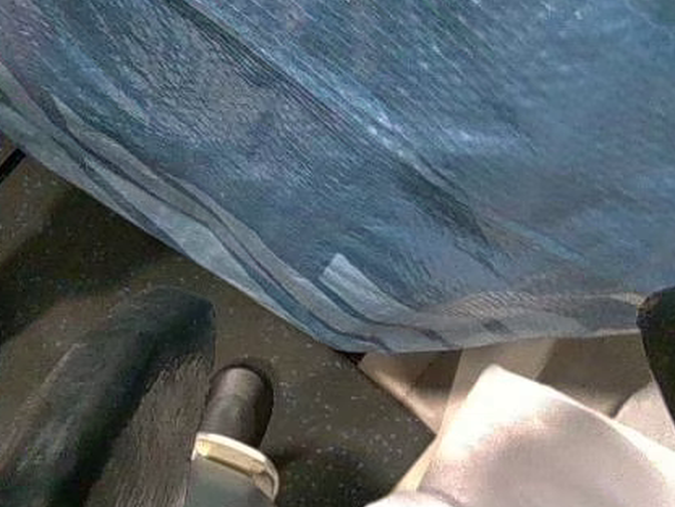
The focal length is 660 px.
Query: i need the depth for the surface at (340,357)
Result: 0.645 metres.
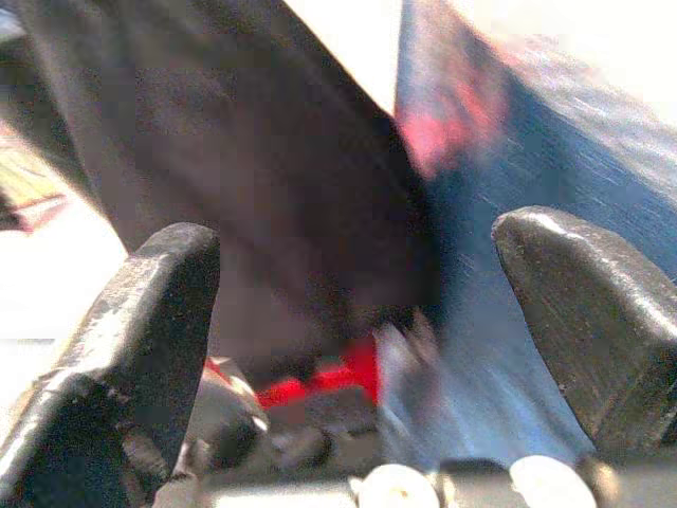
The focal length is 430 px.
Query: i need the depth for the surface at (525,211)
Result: 0.097 metres.
